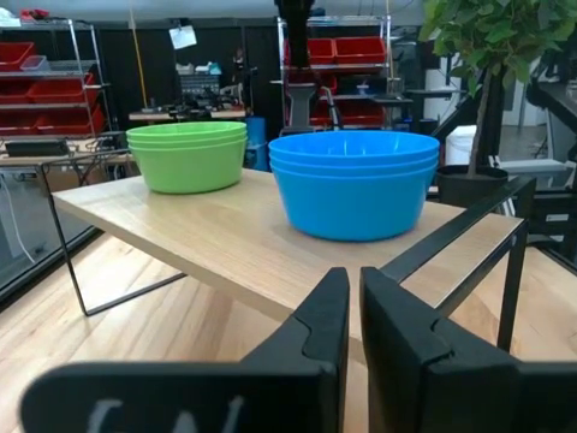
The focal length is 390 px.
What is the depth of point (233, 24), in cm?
453.3
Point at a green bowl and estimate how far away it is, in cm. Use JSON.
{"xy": [190, 170], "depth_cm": 36.3}
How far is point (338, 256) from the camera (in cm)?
23.5
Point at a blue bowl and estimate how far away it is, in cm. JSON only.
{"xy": [363, 209], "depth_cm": 23.8}
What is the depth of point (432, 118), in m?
4.07
